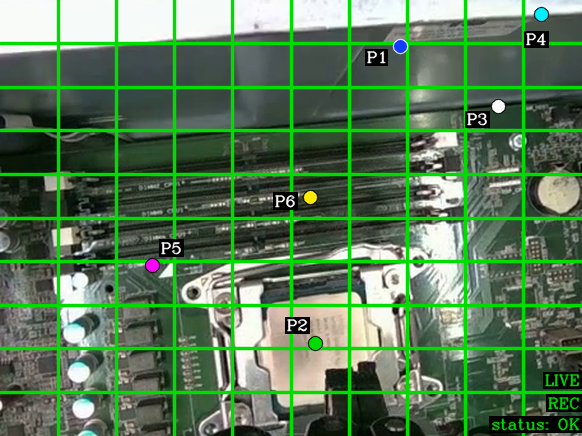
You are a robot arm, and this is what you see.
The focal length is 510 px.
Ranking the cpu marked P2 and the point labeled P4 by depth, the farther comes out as the cpu marked P2.
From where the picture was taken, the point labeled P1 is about 11.2 cm away.
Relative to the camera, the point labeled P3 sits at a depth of 21.1 cm.
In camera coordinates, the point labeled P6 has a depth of 20.8 cm.
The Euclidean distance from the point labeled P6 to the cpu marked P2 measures 5.9 cm.
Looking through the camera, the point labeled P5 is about 20.6 cm away.
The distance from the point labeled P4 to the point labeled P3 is 16.0 cm.
